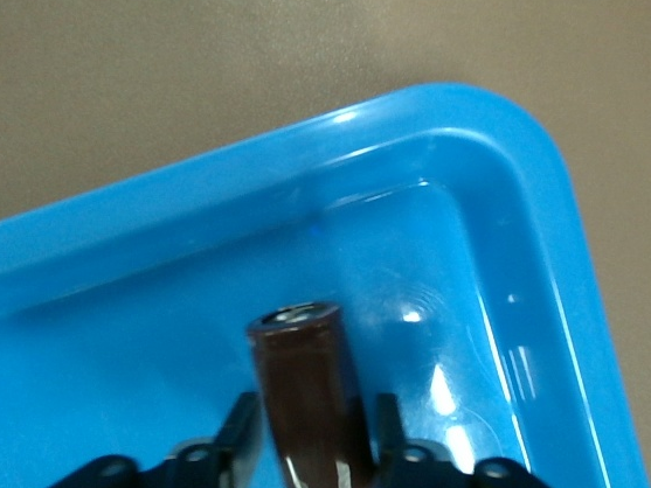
Measure the straight-line distance from pixel (x=36, y=455) to pixel (x=546, y=333). (in centimetres) Return JSON.
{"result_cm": 17.3}
Can you tell me whether pixel (x=36, y=455) or pixel (x=546, y=333) is closer to the camera? Return JSON.
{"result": "pixel (x=546, y=333)"}
How much distance separates the camera from pixel (x=158, y=306) in centimetres? Return JSON.
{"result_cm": 15.3}
Along the viewing direction, how far away is pixel (x=570, y=371) in centimetres? Return JSON.
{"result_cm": 12.4}
What distance is pixel (x=74, y=63) from the camera at in centimetres? Return JSON.
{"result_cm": 15.1}
Range to pixel (x=560, y=131) in centimetres? Return JSON.
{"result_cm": 15.0}
